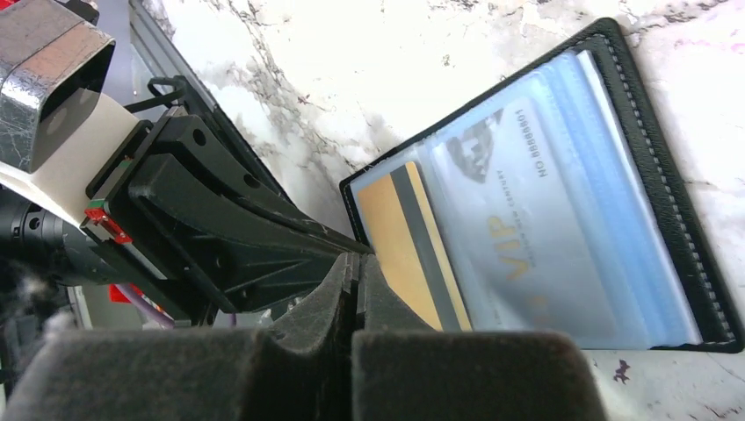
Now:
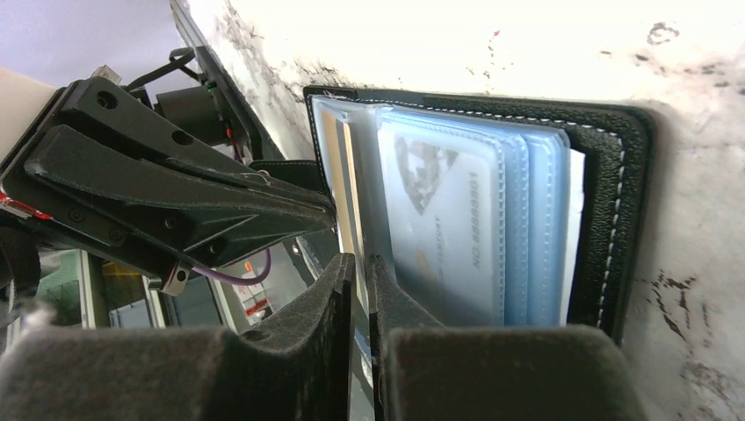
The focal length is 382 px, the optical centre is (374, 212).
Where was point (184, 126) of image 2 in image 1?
hidden
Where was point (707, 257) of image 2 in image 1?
out of view
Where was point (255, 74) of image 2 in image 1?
[287, 133]
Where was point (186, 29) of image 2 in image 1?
[148, 46]
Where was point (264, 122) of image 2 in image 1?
[282, 179]
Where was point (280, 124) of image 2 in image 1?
[316, 189]
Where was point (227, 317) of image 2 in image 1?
hidden
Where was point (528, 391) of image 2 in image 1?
on the gripper
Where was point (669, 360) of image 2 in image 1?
out of view
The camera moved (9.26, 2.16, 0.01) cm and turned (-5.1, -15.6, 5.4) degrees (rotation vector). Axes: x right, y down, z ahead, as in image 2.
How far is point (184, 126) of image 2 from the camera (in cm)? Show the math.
Match in image 1: hidden, so can't triangulate
Depth ≈ 36.6 cm
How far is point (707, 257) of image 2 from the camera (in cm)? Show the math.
Match in image 1: out of view, so can't triangulate
Depth ≈ 6.1 cm
